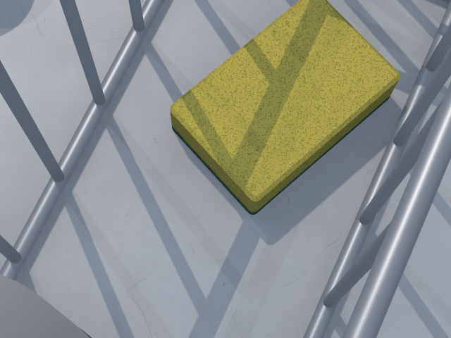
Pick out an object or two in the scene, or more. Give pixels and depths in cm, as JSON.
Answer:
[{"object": "sponge", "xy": [282, 101], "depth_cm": 47.2}]

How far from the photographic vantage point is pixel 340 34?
19.00 inches

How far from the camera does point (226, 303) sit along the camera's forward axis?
0.475 m

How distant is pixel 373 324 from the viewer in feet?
0.870

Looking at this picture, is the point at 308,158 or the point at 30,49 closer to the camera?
the point at 308,158

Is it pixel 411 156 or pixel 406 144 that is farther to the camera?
pixel 406 144

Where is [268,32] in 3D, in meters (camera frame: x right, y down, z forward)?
(0.022, -0.071, 0.482)

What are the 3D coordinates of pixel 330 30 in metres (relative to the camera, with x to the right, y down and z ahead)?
(0.055, -0.072, 0.483)

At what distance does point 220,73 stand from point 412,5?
0.126 m

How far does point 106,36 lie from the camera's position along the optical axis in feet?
1.688

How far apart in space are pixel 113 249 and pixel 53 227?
3.4cm

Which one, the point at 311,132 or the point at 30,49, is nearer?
the point at 311,132

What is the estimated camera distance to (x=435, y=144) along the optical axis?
28.0cm

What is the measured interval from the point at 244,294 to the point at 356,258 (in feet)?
0.197

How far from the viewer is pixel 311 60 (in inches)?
18.83

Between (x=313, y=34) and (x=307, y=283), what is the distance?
0.425 feet

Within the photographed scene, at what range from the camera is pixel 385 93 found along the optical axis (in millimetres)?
482

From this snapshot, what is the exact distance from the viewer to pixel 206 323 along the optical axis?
472mm
